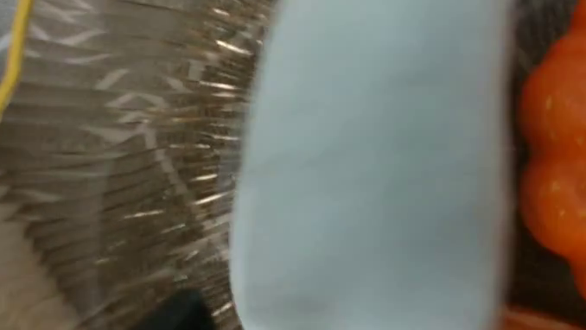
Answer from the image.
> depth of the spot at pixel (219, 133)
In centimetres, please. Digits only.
23.0
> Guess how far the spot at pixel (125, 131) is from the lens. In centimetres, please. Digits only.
22.4
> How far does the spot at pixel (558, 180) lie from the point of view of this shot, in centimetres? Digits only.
16.6
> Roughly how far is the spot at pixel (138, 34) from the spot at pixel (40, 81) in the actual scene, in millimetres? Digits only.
31
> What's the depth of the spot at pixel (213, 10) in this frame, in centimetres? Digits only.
22.2
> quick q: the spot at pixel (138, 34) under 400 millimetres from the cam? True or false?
True.
